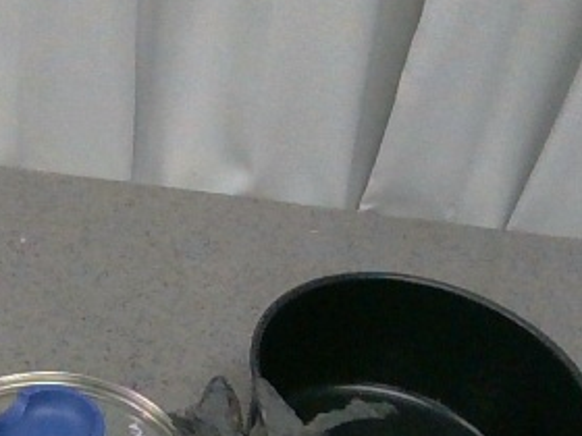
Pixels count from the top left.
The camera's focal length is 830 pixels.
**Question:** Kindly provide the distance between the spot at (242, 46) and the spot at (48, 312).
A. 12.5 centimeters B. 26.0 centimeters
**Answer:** B

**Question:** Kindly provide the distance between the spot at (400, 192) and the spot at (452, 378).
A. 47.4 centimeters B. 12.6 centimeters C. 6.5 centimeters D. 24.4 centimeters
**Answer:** D

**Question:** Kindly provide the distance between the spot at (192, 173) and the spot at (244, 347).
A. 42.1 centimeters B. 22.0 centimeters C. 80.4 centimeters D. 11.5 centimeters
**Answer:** B

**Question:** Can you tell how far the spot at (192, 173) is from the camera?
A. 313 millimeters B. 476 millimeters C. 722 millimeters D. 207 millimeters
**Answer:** C

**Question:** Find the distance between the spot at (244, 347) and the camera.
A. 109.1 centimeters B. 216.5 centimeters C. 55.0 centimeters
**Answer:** C

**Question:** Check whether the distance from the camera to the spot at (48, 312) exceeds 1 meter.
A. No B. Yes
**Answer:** A

